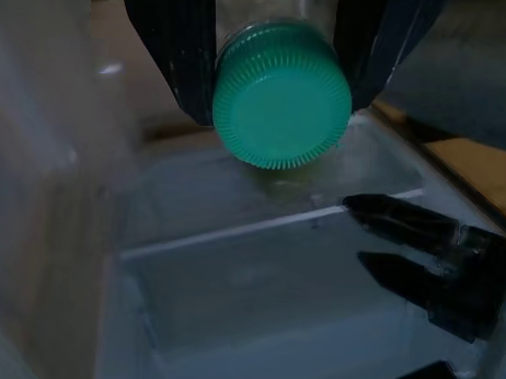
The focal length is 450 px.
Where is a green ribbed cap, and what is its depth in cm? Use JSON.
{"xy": [282, 108], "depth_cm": 8.8}
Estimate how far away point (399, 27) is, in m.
0.076
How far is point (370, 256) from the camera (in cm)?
33.3
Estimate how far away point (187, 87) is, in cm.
8.8
